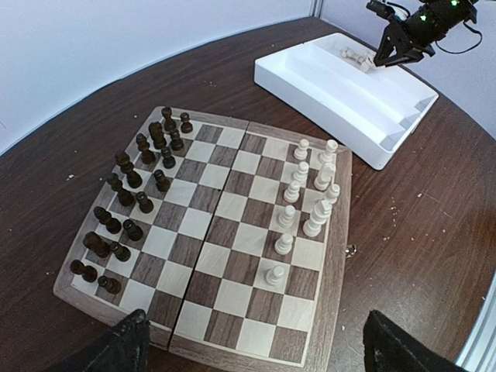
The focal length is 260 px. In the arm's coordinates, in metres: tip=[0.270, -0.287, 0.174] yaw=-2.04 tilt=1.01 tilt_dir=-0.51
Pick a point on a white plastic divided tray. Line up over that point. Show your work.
White plastic divided tray: pixel (370, 108)
Where the gripper would land: (249, 339)
Offset right in the picture ~ 0.191 m
Offset up in the picture ~ 0.319 m
Picture right, in the arm's axes = (cos(yaw), sin(yaw)) = (cos(-2.04), sin(-2.04)) = (-0.452, -0.892)
Picture up, in the arm's axes = (-sin(yaw), cos(yaw)) = (0.892, -0.452)
Move = offset right * picture right + offset up * picture up = 0.191 * (-0.452, -0.892) + 0.319 * (0.892, -0.452) = (0.198, -0.315) m
Goal = tip + move = (0.270, -0.287) + (0.198, -0.315) = (0.468, -0.602) m
Length of the move = sqrt(0.198**2 + (-0.315)**2) = 0.372 m
Lined up already (within 0.02 m)? 0.372 >= 0.02, so no
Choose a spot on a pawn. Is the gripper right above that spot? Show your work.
Pawn: pixel (111, 284)
Where the gripper would land: (249, 339)
Offset right in the picture ~ -0.128 m
Offset up in the picture ~ 0.036 m
Picture right, in the arm's axes = (cos(yaw), sin(yaw)) = (cos(-2.04), sin(-2.04)) = (-0.452, -0.892)
Picture up, in the arm's axes = (-sin(yaw), cos(yaw)) = (0.892, -0.452)
Move = offset right * picture right + offset up * picture up = -0.128 * (-0.452, -0.892) + 0.036 * (0.892, -0.452) = (0.090, 0.098) m
Goal = tip + move = (0.270, -0.287) + (0.090, 0.098) = (0.360, -0.189) m
Length of the move = sqrt(0.090**2 + 0.098**2) = 0.133 m
Lined up (within 0.02 m)? 0.133 >= 0.02, so no
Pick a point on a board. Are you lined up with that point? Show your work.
Board: pixel (200, 260)
Where the gripper would land: (249, 339)
Offset right in the picture ~ -0.047 m
Offset up in the picture ~ 0.074 m
Picture right, in the arm's axes = (cos(yaw), sin(yaw)) = (cos(-2.04), sin(-2.04)) = (-0.452, -0.892)
Picture up, in the arm's axes = (-sin(yaw), cos(yaw)) = (0.892, -0.452)
Move = offset right * picture right + offset up * picture up = -0.047 * (-0.452, -0.892) + 0.074 * (0.892, -0.452) = (0.087, 0.008) m
Goal = tip + move = (0.270, -0.287) + (0.087, 0.008) = (0.357, -0.279) m
Length of the move = sqrt(0.087**2 + 0.008**2) = 0.087 m
Lined up (within 0.02 m)? 0.087 >= 0.02, so no
